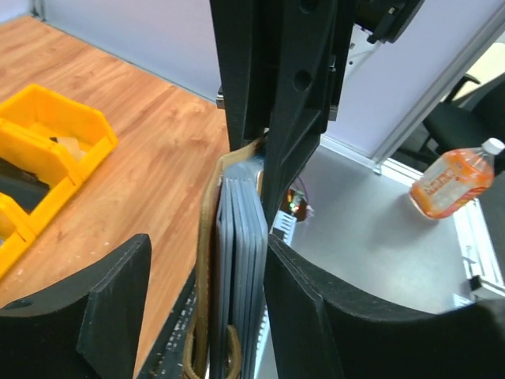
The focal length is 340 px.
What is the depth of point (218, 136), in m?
0.783
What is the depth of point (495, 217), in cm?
235.2
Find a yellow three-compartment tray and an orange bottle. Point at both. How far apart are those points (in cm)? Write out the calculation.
Yellow three-compartment tray: at (9, 134), depth ≈ 52.8 cm
Orange bottle: at (458, 177), depth ≈ 69.8 cm
Offset across the image ≈ 83.4 cm
Depth offset = 69.8 − 52.8 = 17.0 cm
Total distance = √(offset across the image² + depth offset²) = √(83.4² + 17.0²) = 85.1 cm
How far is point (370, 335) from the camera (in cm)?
5.3
